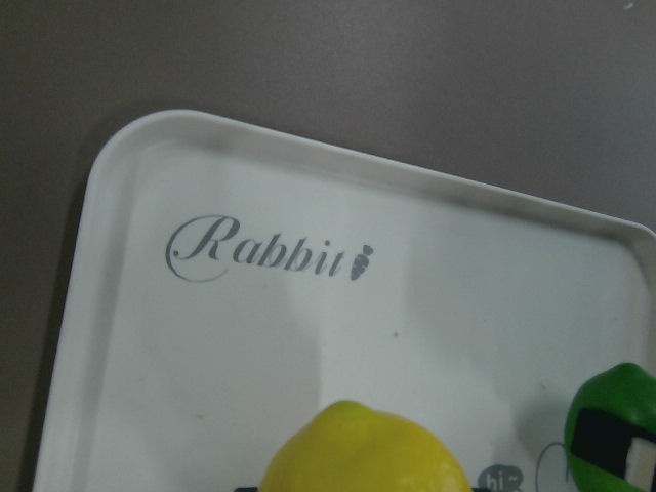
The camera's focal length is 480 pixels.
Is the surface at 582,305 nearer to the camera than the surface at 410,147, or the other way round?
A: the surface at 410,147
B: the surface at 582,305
A
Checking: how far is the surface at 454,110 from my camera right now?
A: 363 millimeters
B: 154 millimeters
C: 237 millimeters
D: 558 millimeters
C
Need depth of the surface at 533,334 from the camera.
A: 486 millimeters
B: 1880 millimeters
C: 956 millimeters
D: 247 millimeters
D
